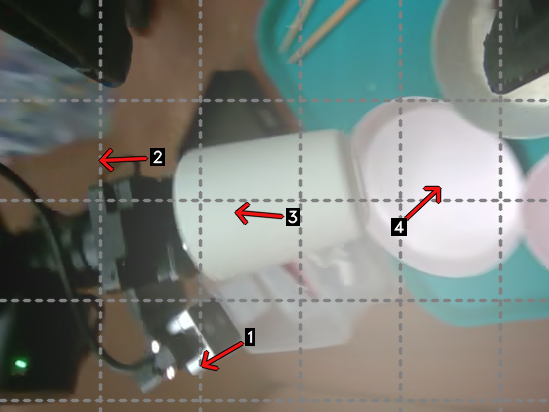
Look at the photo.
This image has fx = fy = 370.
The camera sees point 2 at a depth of 100.5 cm.
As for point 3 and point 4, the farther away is point 4.
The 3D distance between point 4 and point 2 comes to 89.8 cm.
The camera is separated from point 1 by 24.9 cm.
